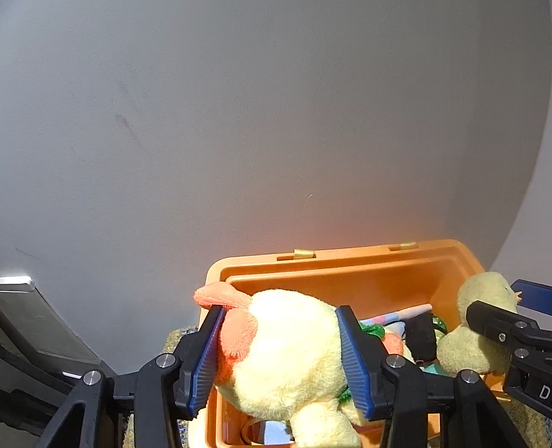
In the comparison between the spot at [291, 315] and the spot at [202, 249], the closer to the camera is the spot at [291, 315].
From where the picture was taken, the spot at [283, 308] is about 11.4 centimeters away.
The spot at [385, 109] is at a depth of 21.4 centimeters.
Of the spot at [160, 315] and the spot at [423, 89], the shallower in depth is the spot at [423, 89].
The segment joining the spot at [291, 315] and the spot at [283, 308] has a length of 0.6 centimeters.
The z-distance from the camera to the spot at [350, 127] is 22.6 centimeters.
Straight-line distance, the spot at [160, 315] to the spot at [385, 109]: 43.5 centimeters.
